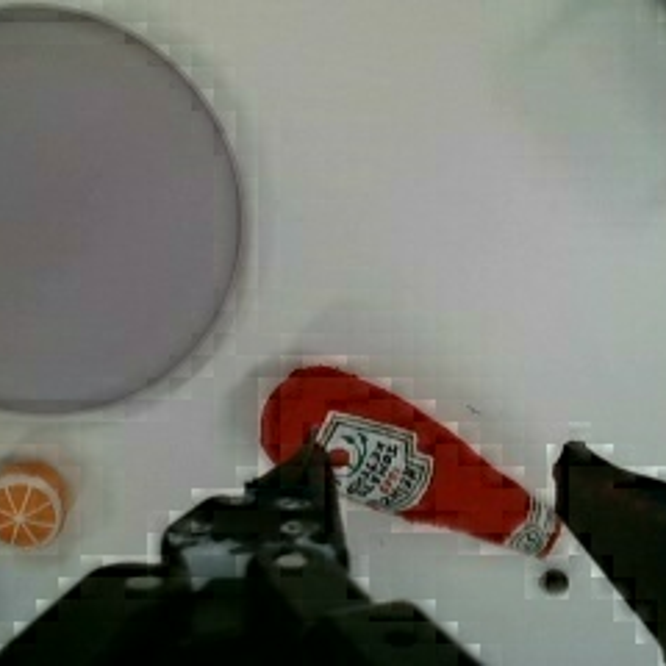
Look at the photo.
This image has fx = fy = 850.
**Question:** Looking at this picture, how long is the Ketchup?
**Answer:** ~0.197 meters

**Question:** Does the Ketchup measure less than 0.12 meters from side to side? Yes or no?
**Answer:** yes

